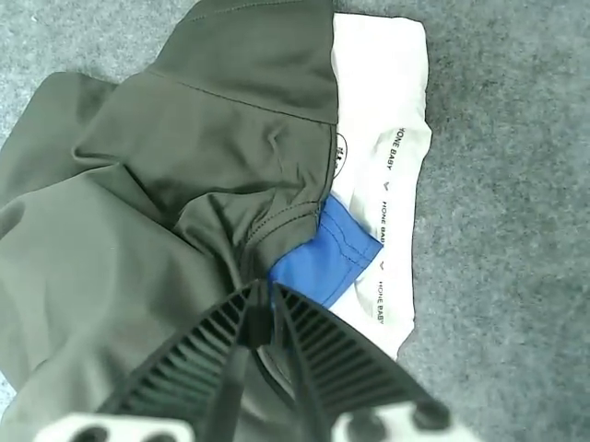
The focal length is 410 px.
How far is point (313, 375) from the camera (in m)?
0.092
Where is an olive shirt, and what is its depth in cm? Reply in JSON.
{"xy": [184, 167], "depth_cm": 25.4}
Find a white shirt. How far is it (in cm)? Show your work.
Location: (383, 139)
Edge pixels: (332, 185), (416, 187)
Apparent span = √((416 − 332)² + (187 − 185)²) = 84 px
Real span ≈ 5.1 cm
Distance from the camera = focal length × real span / apparent span = 410 × 5.1 / 84 = 24.9 cm
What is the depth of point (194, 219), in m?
0.245
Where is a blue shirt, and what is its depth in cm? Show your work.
Location: (322, 263)
Edge pixels: (308, 242), (356, 279)
Apparent span = √((356 − 308)² + (279 − 242)²) = 61 px
Real span ≈ 3.6 cm
Distance from the camera = focal length × real span / apparent span = 410 × 3.6 / 61 = 24.2 cm
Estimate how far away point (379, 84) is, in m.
0.243
